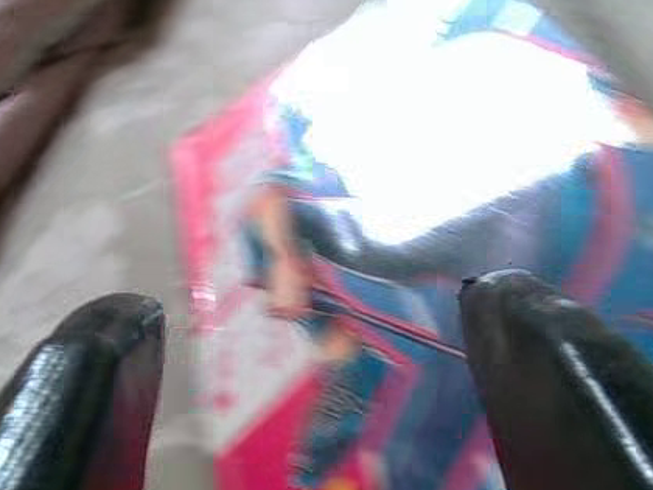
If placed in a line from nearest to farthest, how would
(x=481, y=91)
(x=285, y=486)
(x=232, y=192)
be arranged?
(x=285, y=486), (x=481, y=91), (x=232, y=192)

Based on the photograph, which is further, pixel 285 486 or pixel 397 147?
pixel 397 147

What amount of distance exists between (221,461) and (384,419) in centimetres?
5.2

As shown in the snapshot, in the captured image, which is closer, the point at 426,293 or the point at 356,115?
the point at 426,293

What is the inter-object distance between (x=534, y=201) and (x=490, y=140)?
2.8 centimetres

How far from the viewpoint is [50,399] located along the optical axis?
63 millimetres

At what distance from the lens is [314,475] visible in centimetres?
15.5

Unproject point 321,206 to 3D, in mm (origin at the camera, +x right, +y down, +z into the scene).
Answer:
(-2, -12, 209)

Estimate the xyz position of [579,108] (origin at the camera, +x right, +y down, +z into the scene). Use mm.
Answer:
(67, -36, 170)

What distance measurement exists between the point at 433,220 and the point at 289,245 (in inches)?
2.02

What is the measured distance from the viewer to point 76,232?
305 mm

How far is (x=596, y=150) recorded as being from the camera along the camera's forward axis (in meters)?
0.160

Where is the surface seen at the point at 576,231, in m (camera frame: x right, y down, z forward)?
(0.059, -0.003, 0.150)

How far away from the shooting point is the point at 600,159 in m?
0.157

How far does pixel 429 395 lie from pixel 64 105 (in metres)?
0.329

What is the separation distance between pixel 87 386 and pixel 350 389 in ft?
0.339

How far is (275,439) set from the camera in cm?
16.7

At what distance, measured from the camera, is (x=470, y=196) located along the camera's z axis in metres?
0.175

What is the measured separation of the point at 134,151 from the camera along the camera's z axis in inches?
12.66

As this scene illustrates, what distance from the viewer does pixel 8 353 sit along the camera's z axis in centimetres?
27.4

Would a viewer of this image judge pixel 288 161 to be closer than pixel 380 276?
No

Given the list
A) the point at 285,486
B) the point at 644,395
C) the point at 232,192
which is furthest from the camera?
the point at 232,192

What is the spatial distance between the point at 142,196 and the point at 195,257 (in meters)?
0.073
